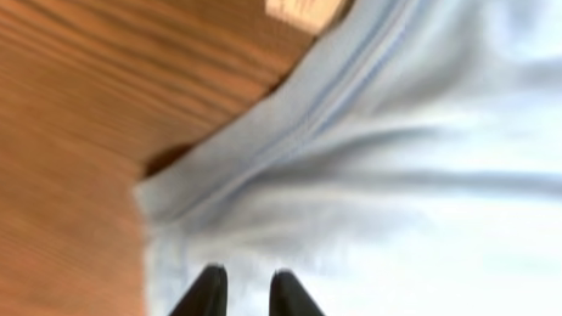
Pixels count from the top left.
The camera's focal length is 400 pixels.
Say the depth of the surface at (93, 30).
144 mm.

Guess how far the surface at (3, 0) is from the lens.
143 mm.

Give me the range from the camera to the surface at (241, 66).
146 mm.

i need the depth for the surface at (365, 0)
135 mm.

